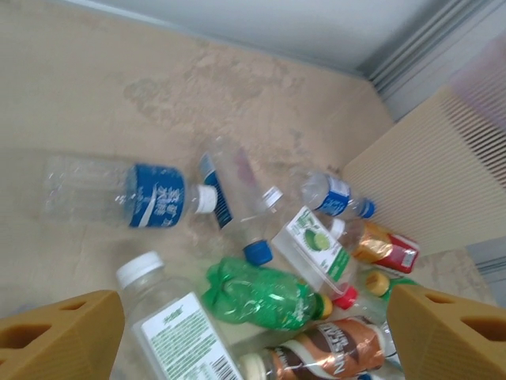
Exchanging the brown-labelled bottle at x=316, y=352 with the white-capped bottle at x=178, y=328, does the brown-labelled bottle at x=316, y=352 travel toward the image's left or right side?
left
Going sideways from the right border of the picture to the crumpled green bottle at x=261, y=294, would the path cross the white-capped bottle at x=178, y=328's horizontal position?
no
In a camera frame with z pointing forward, is the z-offset from the crumpled green bottle at x=261, y=294 to the red-labelled bottle at x=385, y=247 negative or positive?
positive
